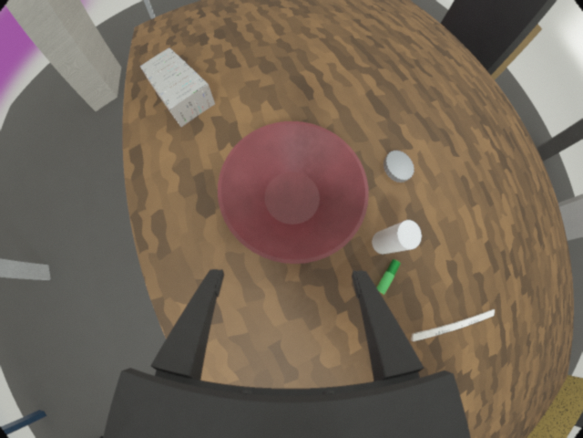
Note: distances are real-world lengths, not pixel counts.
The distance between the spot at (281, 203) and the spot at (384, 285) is 7 inches.
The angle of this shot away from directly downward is 13°.
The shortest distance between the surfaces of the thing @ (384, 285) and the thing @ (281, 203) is 3 inches.
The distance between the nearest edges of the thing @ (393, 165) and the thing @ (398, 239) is 3 inches.
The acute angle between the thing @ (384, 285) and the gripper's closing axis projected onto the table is 56°.
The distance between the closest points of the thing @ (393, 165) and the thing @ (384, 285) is 5 inches.
